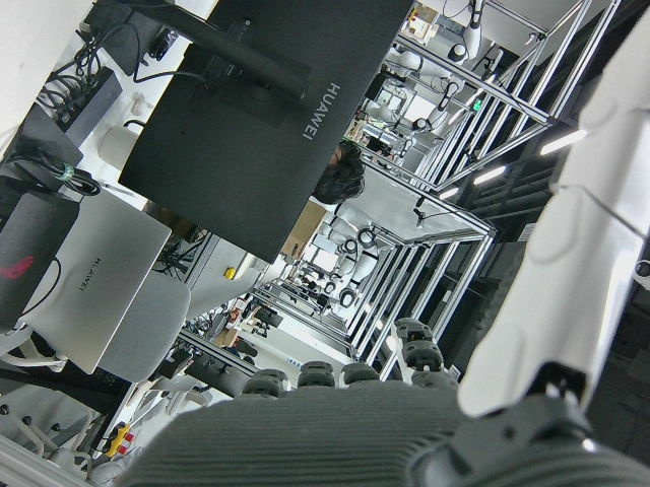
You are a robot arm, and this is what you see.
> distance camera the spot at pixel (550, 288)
The spot at pixel (550, 288) sits about 13.5 centimetres away.
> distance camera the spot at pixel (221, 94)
The spot at pixel (221, 94) sits about 82.9 centimetres away.
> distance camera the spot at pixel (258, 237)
The spot at pixel (258, 237) sits about 79.5 centimetres away.
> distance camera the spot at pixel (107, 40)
The spot at pixel (107, 40) sits about 77.6 centimetres away.
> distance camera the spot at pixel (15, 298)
The spot at pixel (15, 298) sits about 82.5 centimetres away.
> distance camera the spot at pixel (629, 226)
The spot at pixel (629, 226) sits about 13.8 centimetres away.
